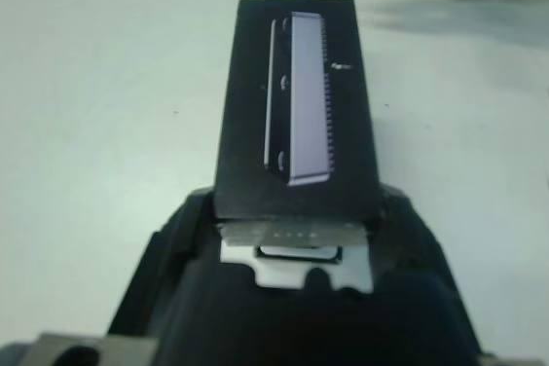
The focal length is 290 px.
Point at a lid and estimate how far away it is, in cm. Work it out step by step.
Location: (297, 105)
Edges: (224, 116), (370, 116)
Size in the image = 370 − 224 = 146 px
Actual size ≈ 5.3 cm
Depth = focal length × actual size / size in the image = 290 × 5.3 / 146 = 10.5 cm
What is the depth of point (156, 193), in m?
0.189
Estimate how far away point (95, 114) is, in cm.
20.6
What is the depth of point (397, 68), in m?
0.214
